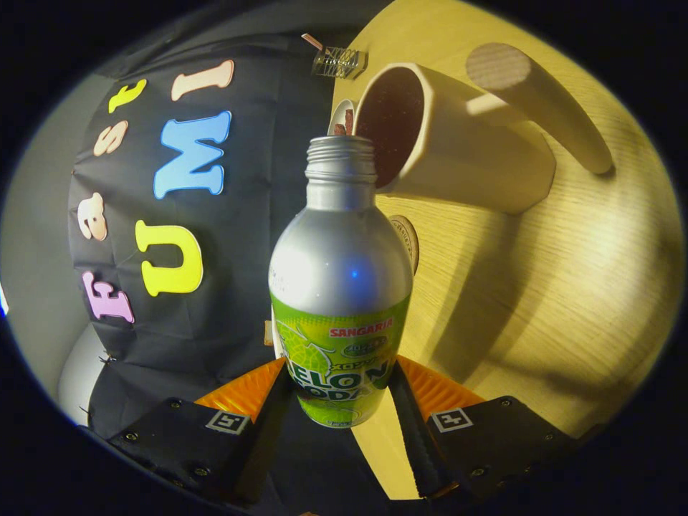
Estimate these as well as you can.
(1) depth from camera for pixel (163, 216)
Solution: approximately 58.9 cm
(2) Am I right that pixel (492, 319) is closer to the camera than pixel (415, 226), or not?
Solution: yes
(3) From where this photo was taken, how far away is pixel (411, 207)?
Solution: approximately 23.4 cm
(4) Where along the depth axis is pixel (204, 256), counting from the camera?
Solution: approximately 66.4 cm
(5) Estimate the camera's range to pixel (508, 322).
Solution: approximately 12.7 cm
(6) Pixel (319, 176) — depth?
Solution: approximately 7.9 cm
(7) Any idea how far pixel (204, 256) is from pixel (319, 176)?
Solution: approximately 73.3 cm
